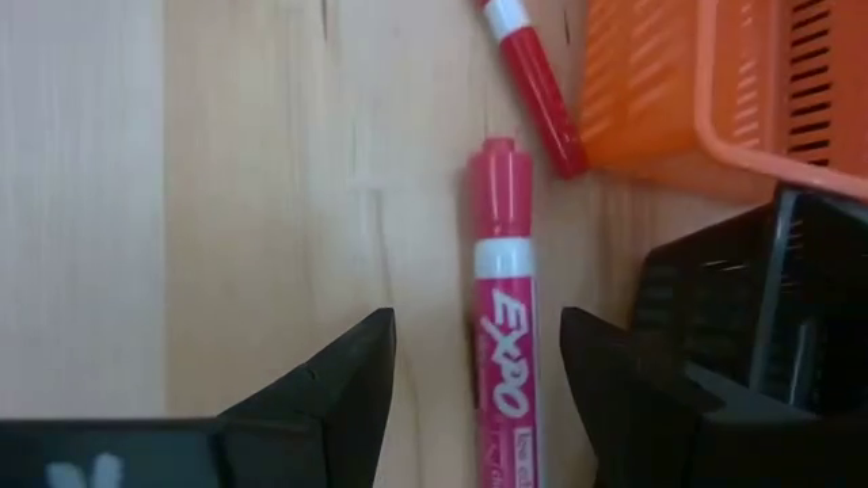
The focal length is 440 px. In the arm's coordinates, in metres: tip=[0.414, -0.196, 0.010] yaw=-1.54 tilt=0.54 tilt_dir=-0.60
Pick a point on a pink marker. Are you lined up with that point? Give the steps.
Pink marker: at (505, 338)
Spot straight below the gripper: (449, 315)
Offset right in the image: about 0.010 m
Offset up in the image: about -0.005 m
Image right, in the arm's axes = (cos(yaw), sin(yaw)) = (cos(-1.54), sin(-1.54)) = (0.031, -1.000)
Image up, in the arm's axes = (-sin(yaw), cos(yaw)) = (1.000, 0.031)
Move = offset right * image right + offset up * image up = 0.010 * (0.031, -1.000) + (-0.005) * (1.000, 0.031) = (-0.005, -0.010) m
Goal = tip + move = (0.414, -0.196) + (-0.005, -0.010) = (0.409, -0.206) m
Distance to move = sqrt((-0.005)^2 + (-0.010)^2) = 0.011 m
Lined up (within 0.02 m)? 0.011 < 0.02, so yes
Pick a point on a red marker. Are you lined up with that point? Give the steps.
Red marker: at (535, 82)
Spot straight below the gripper: (449, 315)
Offset right in the image: about 0.024 m
Offset up in the image: about 0.068 m
Image right, in the arm's axes = (cos(yaw), sin(yaw)) = (cos(-1.54), sin(-1.54)) = (0.031, -1.000)
Image up, in the arm's axes = (-sin(yaw), cos(yaw)) = (1.000, 0.031)
Move = offset right * image right + offset up * image up = 0.024 * (0.031, -1.000) + 0.068 * (1.000, 0.031) = (0.069, -0.022) m
Goal = tip + move = (0.414, -0.196) + (0.069, -0.022) = (0.483, -0.218) m
Distance to move = sqrt(0.069^2 + (-0.022)^2) = 0.072 m
Lined up (within 0.02 m)? 0.072 >= 0.02, so no
